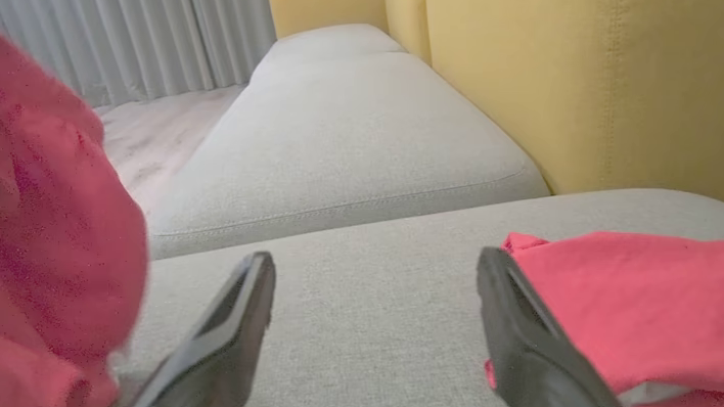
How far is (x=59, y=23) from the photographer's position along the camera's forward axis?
11.389 ft

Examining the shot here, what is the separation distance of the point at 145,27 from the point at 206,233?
3.407 m

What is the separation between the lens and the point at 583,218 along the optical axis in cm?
43.5

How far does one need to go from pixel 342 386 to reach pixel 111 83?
3932mm

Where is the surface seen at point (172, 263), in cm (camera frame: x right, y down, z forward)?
(-17.3, 5.5, 45.9)

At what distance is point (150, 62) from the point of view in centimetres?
361.4

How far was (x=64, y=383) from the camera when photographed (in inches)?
8.71

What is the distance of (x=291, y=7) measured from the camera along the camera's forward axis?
8.995 ft

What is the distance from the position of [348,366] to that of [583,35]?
0.468m

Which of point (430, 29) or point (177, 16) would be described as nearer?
point (430, 29)

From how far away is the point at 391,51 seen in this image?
63.99 inches

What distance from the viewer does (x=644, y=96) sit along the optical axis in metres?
0.540

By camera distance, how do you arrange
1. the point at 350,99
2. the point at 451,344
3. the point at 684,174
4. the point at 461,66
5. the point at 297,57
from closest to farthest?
the point at 451,344, the point at 684,174, the point at 350,99, the point at 461,66, the point at 297,57

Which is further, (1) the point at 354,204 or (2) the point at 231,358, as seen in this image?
(1) the point at 354,204

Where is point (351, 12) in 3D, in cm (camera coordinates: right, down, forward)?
(-5.6, -100.5, 270.5)

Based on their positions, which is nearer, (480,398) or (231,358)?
(231,358)

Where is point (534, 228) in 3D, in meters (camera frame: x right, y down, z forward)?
(0.145, 0.021, 0.422)

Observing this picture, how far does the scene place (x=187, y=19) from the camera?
352.5cm

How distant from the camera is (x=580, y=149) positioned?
0.612m

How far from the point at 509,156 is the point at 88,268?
1.801 ft

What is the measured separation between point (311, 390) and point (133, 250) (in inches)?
4.84

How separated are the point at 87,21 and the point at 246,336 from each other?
13.347ft

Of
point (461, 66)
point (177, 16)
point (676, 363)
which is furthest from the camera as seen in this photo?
point (177, 16)
